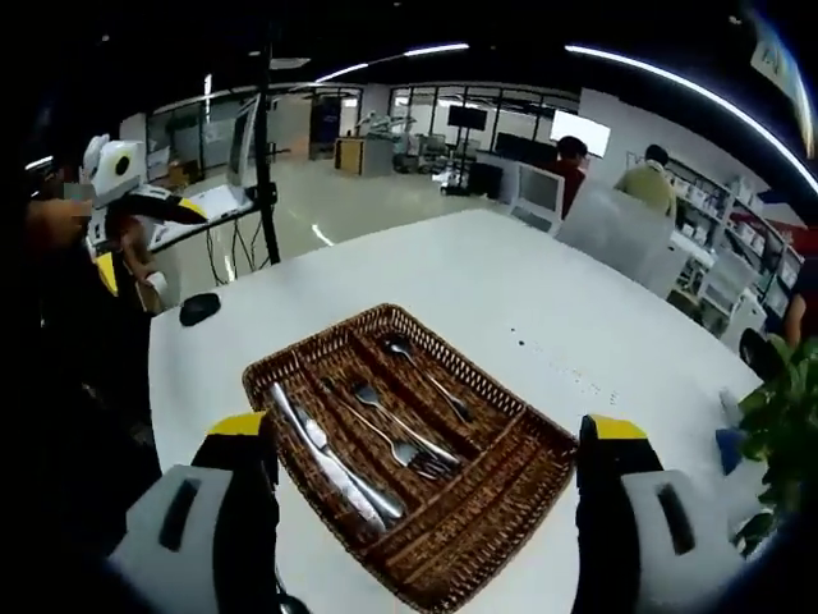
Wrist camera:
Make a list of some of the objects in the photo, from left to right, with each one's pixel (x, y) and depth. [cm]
black computer mouse: [194, 310], 38.2 cm
silver knife: [330, 467], 24.0 cm
silver fork: [364, 393], 32.8 cm
silver knife: [386, 505], 21.6 cm
silver fork: [394, 346], 40.3 cm
silver fork: [407, 454], 26.9 cm
black monitor: [463, 117], 348.2 cm
brown wicker basket: [517, 503], 22.3 cm
white office chair: [537, 202], 182.2 cm
black monitor: [537, 154], 416.1 cm
white office chair: [615, 228], 80.5 cm

